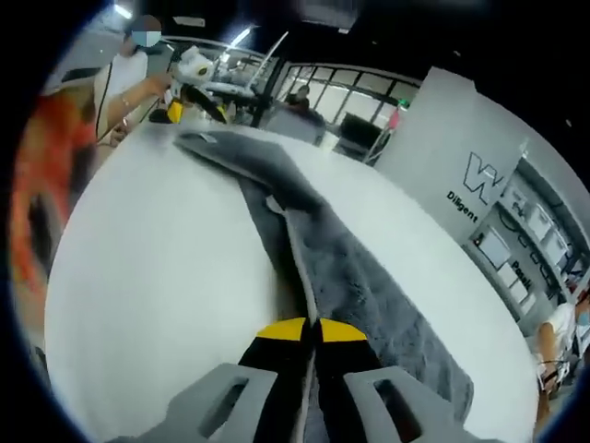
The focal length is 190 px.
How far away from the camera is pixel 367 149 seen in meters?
2.659

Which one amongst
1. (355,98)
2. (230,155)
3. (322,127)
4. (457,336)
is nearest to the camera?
(457,336)

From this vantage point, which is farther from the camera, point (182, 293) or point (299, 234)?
point (299, 234)

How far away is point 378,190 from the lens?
2.227 feet

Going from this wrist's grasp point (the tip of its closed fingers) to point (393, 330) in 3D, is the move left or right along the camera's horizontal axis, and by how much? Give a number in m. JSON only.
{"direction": "right", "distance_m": 0.088}

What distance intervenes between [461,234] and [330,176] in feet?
7.756

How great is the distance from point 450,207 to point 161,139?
9.134 feet

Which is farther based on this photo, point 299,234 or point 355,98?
point 355,98

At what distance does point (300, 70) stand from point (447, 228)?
6267 millimetres

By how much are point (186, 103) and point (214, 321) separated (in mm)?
469

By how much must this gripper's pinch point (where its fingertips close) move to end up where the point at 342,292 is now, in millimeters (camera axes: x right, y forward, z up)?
(28, 69, -10)

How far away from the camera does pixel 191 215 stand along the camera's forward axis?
0.196 m

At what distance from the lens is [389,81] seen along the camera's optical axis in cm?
288.3

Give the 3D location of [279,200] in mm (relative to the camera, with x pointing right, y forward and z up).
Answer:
(-38, 291, 44)

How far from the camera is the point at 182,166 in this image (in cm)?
26.3

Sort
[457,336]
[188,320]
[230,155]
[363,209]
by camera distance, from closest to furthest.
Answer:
[188,320] < [457,336] < [230,155] < [363,209]

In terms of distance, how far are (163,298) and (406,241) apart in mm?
456

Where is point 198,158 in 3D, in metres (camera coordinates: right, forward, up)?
(-0.194, 0.303, 0.131)

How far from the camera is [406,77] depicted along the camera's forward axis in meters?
2.498

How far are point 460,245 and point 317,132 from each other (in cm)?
229.9

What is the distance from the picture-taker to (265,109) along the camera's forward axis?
2.236 ft

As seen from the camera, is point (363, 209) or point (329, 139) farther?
point (329, 139)

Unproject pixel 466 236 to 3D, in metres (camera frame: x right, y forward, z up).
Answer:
(2.031, 1.837, -0.086)

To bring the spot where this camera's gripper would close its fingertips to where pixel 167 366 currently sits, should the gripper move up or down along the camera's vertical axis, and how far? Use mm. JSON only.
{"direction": "down", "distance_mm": 33}

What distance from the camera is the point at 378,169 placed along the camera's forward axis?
9.188ft

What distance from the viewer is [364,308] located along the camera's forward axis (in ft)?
0.614

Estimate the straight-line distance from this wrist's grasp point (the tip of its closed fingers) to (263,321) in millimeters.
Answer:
50
